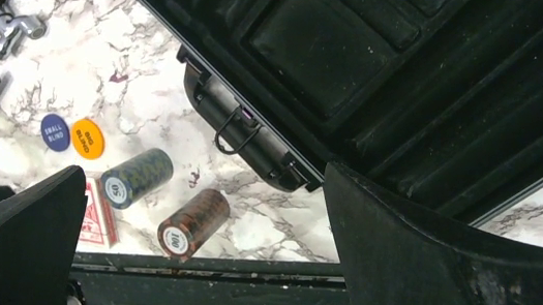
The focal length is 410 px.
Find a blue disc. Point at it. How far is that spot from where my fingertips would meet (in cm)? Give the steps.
Where the fingertips would meet: pixel (204, 173), depth ≈ 14.9 cm
Blue disc: pixel (55, 131), depth ≈ 49.8 cm
Forward = object depth - fingertip depth = 49.8 - 14.9 = 34.9 cm
Right of the fingertips ≈ -19.7 cm
Down from the fingertips ≈ -0.5 cm
Straight-line distance = sqrt(forward^2 + right^2 + down^2) = sqrt(34.9^2 + (-19.7)^2 + (-0.5)^2) = 40.1 cm
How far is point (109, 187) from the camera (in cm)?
38.5
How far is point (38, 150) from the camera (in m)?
0.526
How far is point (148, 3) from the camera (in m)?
0.330
